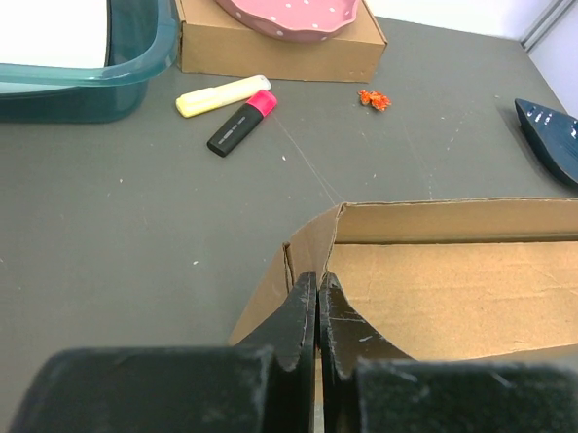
If you cut the photo in half but wanted to keep the yellow highlighter located at 191,104, which half would you keep, right or left? Answer in JSON. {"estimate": "left"}
On which side should I place a label so it stays clear of the yellow highlighter located at 191,104, left or right? Answer in JSON. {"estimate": "right"}
